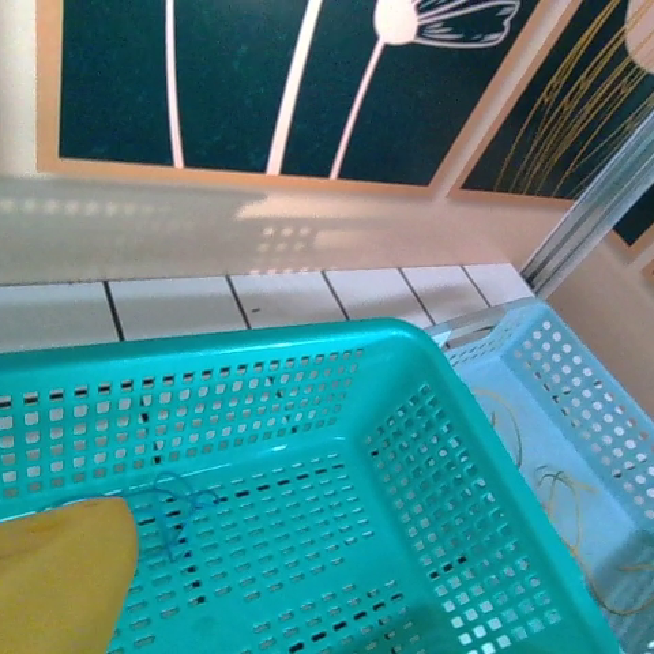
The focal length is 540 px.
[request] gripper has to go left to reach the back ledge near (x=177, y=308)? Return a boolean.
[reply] True
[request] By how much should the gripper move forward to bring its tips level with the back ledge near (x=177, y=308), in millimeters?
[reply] 326 millimeters.
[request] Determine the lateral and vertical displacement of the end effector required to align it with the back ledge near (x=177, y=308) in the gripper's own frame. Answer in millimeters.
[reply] Left by 177 millimeters / down by 105 millimeters.
